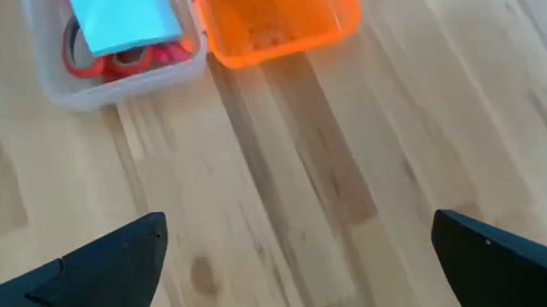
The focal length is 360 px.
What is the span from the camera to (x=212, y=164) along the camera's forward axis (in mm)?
304

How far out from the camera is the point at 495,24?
35.5cm

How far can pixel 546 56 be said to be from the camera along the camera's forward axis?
13.74 inches

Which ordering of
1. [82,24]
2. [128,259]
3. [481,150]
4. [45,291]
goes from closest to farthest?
[45,291] < [128,259] < [82,24] < [481,150]

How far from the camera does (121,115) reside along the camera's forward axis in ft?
1.018

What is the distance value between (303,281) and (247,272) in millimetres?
45

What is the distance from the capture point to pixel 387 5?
13.92 inches

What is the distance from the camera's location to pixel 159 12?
11.97 inches

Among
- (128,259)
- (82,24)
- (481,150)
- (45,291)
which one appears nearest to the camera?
(45,291)

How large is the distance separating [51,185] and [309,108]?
0.740ft

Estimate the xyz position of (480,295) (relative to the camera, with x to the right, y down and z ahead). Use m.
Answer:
(0.050, 0.034, 0.085)

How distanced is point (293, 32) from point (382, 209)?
17.7cm

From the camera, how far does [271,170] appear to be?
0.306m

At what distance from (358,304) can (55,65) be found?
330 mm

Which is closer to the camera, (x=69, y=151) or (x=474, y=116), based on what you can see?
(x=69, y=151)

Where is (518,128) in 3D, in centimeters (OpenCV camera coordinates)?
(22.3, -2.2, 32.9)

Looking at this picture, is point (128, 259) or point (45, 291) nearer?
point (45, 291)

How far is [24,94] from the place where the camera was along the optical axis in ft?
1.020

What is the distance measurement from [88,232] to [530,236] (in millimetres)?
368

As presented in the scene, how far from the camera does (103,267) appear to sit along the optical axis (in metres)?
0.072

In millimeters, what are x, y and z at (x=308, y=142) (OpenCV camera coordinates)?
(30, -9, 314)

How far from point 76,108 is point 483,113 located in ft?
1.182
